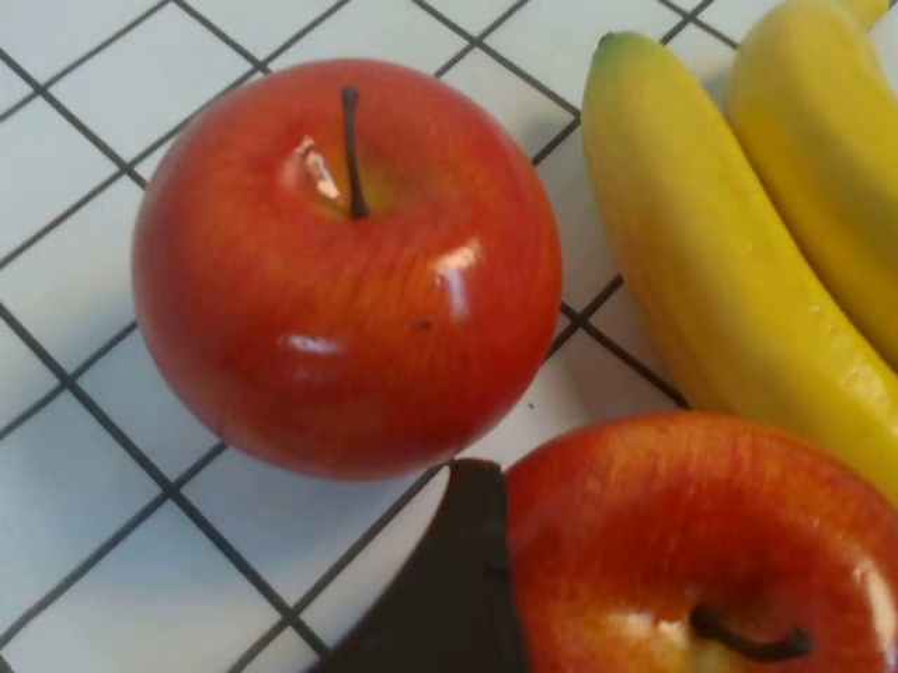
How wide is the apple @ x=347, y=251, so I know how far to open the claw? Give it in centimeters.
around 7.6 centimeters
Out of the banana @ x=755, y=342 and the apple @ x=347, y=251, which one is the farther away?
the banana
